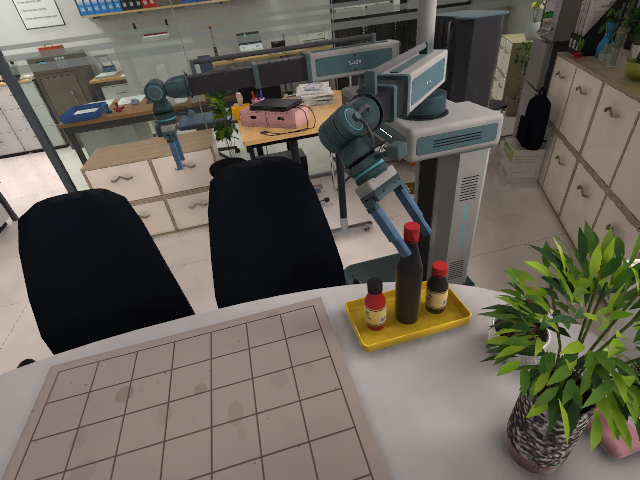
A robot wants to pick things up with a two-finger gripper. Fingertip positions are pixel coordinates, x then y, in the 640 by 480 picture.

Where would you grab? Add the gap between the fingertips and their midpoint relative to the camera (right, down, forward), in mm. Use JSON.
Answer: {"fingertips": [[361, 285], [388, 303]], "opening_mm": 75, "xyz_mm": [109, 108, 709]}

